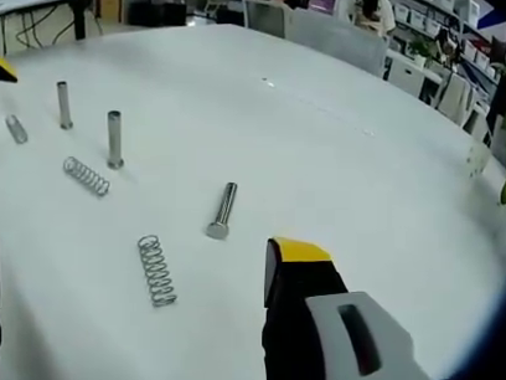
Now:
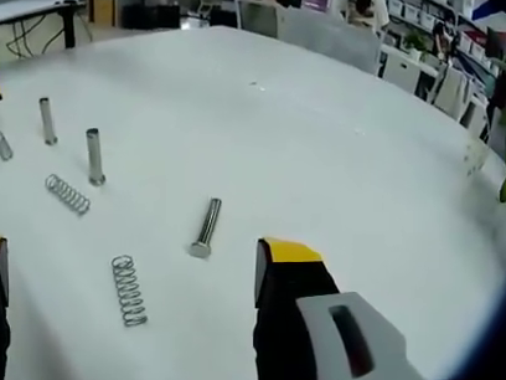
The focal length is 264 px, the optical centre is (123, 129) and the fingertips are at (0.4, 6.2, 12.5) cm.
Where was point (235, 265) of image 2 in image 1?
[250, 246]
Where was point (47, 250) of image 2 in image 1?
[66, 231]
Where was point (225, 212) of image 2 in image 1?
[239, 196]
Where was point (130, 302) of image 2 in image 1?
[159, 282]
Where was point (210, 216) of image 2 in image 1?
[226, 198]
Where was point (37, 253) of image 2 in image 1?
[56, 235]
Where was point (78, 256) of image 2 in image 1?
[99, 237]
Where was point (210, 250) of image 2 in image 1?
[227, 229]
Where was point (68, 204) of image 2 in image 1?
[87, 186]
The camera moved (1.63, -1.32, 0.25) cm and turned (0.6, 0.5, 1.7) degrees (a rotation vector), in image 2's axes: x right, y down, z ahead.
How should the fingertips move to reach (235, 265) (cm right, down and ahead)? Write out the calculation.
In image 1: (250, 246)
Lens distortion: too large to triangulate
Estimated depth ~ 16.8 cm
Right of the camera ~ 8.5 cm
Down from the camera ~ 10.3 cm
Offset = (right, down, depth) - fingertips = (8.5, 10.3, 16.8) - (0.4, 6.2, 12.5) = (8.1, 4.1, 4.3) cm
Would closing now pinch that exact spot? no
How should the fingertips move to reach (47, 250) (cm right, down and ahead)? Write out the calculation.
In image 1: (66, 231)
Lens distortion: too large to triangulate
Estimated depth ~ 18.8 cm
Right of the camera ~ -6.0 cm
Down from the camera ~ 9.6 cm
Offset = (right, down, depth) - fingertips = (-6.0, 9.6, 18.8) - (0.4, 6.2, 12.5) = (-6.4, 3.4, 6.3) cm
Would closing now pinch that exact spot? no
